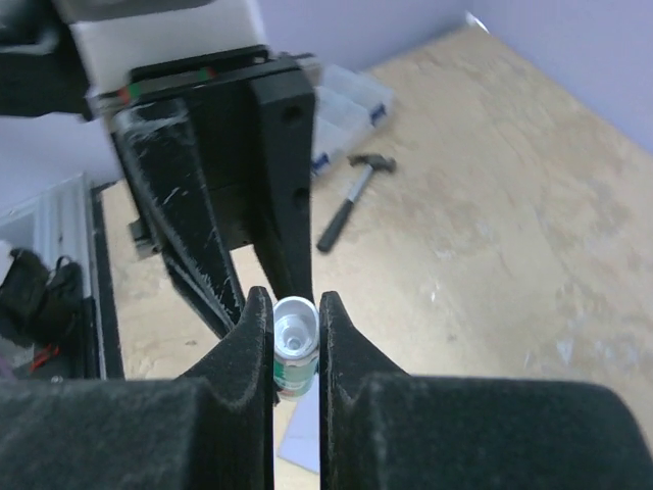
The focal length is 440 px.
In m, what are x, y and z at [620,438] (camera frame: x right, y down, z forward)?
(0.022, 0.014, 0.033)

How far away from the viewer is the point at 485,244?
0.537m

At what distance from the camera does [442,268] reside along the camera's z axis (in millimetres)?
530

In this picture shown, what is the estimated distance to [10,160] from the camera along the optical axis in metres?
0.687

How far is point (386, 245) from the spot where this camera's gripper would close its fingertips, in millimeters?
424

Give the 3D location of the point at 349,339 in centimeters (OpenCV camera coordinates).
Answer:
(0.5, 2.2, 10.4)

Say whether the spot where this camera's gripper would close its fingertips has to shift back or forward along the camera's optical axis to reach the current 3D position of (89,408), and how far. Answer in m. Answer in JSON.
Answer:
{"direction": "back", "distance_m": 0.115}

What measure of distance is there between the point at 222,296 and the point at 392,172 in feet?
1.615

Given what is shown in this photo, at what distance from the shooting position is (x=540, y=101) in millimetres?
648

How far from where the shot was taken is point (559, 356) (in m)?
0.451

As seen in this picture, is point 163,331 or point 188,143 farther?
point 163,331

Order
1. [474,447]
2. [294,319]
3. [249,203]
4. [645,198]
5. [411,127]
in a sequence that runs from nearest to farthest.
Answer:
[474,447], [294,319], [249,203], [645,198], [411,127]

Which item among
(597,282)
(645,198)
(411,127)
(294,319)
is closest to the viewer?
(294,319)

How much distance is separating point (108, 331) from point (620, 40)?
28.91 inches

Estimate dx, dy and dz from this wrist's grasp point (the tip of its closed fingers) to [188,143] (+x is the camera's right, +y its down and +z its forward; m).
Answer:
(-0.035, -0.061, -0.007)

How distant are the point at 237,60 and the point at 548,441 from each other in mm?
152

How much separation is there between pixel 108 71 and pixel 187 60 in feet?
0.084

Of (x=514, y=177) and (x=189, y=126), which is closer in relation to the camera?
(x=189, y=126)

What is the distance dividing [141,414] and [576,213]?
0.594m

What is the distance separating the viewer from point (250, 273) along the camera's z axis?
57.8 centimetres

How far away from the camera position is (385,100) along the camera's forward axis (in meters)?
0.649

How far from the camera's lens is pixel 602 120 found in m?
0.607

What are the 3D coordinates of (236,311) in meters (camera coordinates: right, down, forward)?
(-0.036, 0.026, 0.171)

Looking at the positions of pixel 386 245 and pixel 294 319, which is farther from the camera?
pixel 386 245

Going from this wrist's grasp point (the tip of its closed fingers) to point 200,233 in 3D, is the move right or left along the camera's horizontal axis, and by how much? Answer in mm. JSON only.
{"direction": "left", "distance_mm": 36}

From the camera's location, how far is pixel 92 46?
0.134 m

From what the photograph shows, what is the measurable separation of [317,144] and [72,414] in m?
0.616
